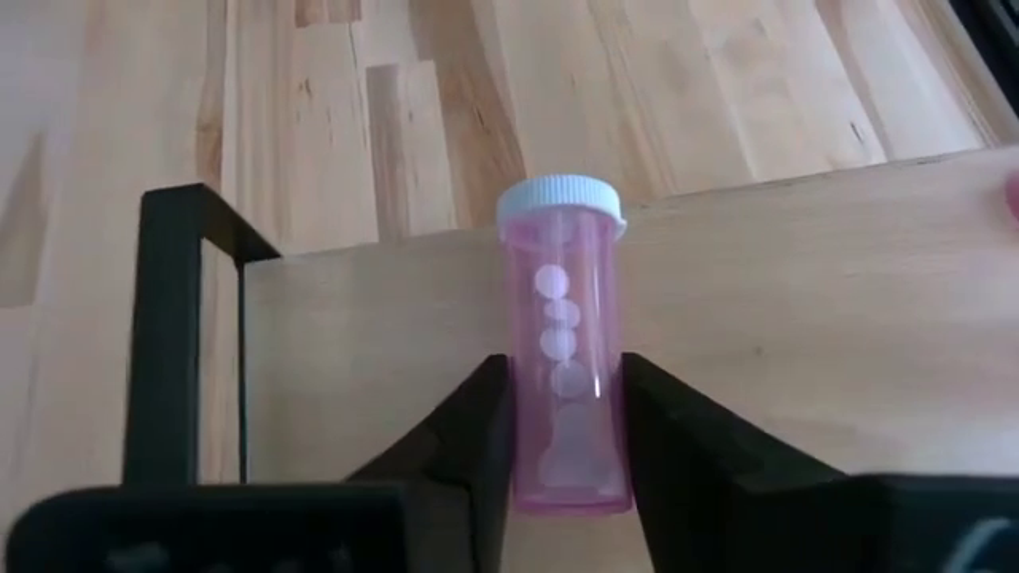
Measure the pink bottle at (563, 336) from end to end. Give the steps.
Real span ≈ 6.2 cm
Endpoints: (560, 175), (568, 512)
Span in pixels = √((568 - 560)² + (512 - 175)²) = 337 px
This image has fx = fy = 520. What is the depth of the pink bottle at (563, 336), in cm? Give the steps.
Distance = focal length · real span / span in pixels = 520 · 6.2 / 337 = 9.6 cm
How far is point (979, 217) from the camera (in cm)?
13.3
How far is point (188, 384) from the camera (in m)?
0.08
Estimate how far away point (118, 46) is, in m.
0.33
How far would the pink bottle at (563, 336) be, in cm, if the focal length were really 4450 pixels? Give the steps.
Distance = focal length · real span / span in pixels = 4450 · 6.2 / 337 = 81.9 cm
